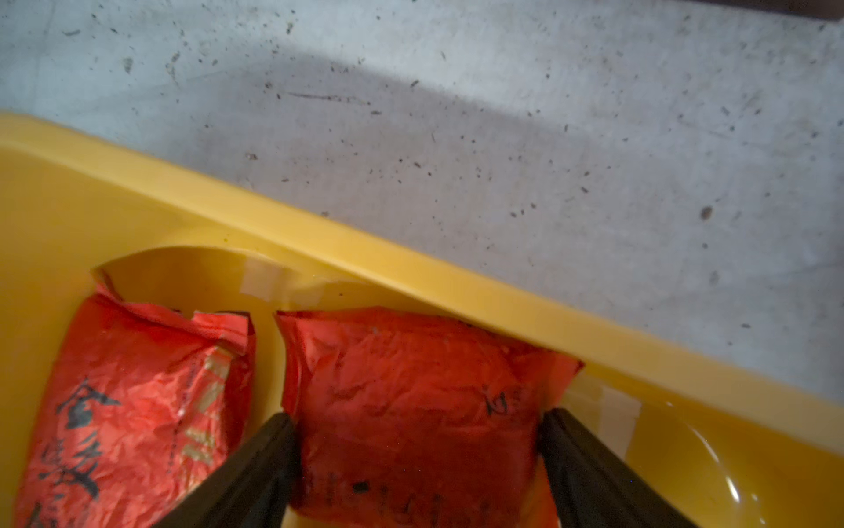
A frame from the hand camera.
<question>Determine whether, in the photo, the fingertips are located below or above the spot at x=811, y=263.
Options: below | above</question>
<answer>below</answer>
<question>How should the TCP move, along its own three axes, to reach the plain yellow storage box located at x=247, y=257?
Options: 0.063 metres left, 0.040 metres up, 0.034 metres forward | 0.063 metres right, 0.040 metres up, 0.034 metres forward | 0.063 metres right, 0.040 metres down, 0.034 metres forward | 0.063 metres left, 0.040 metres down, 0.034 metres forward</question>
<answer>0.063 metres left, 0.040 metres up, 0.034 metres forward</answer>
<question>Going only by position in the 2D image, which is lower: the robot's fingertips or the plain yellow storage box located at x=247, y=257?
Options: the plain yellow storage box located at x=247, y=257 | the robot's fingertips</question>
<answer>the robot's fingertips</answer>
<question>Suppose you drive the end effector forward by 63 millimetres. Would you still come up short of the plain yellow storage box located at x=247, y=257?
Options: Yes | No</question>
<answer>No</answer>
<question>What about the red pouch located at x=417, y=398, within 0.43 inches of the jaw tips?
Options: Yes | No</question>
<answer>No</answer>
